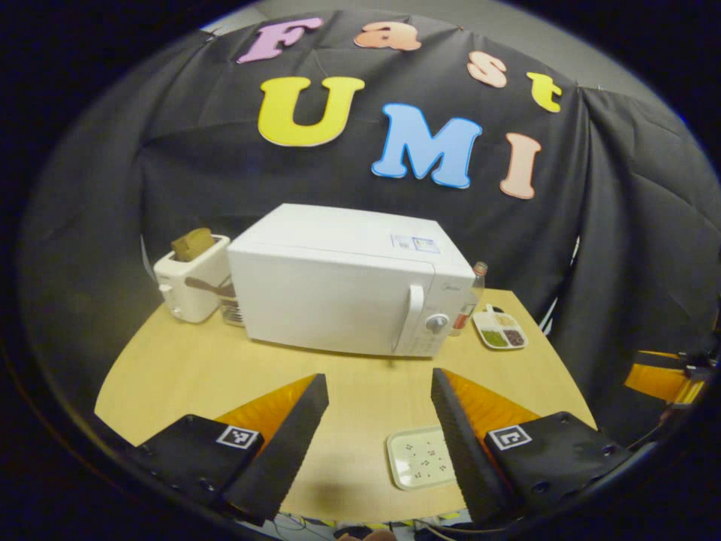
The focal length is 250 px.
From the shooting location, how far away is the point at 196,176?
2.236 ft

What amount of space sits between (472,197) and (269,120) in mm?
835

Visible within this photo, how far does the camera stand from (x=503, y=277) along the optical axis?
98.5 cm

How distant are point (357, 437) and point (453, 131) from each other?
1.069 metres

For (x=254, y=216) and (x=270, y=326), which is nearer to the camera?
(x=270, y=326)

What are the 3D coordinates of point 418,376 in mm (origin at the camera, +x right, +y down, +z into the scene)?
(129, 274, 487)

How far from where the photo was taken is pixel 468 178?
79.7 centimetres

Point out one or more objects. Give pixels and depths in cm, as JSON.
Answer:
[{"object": "table", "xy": [199, 368], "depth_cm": 40.9}]

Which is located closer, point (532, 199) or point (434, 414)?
point (434, 414)

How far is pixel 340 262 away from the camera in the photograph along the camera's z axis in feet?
1.251

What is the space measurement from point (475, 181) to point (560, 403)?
2.997 ft

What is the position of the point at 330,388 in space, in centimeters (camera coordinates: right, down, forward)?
(-6.7, 27.6, 43.7)

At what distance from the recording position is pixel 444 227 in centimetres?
89.8

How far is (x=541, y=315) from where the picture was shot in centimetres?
102.1

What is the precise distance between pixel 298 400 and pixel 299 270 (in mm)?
303

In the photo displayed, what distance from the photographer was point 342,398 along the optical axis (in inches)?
16.48

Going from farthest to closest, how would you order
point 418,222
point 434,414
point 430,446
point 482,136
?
point 482,136 > point 418,222 > point 434,414 > point 430,446

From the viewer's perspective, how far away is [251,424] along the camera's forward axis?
77mm
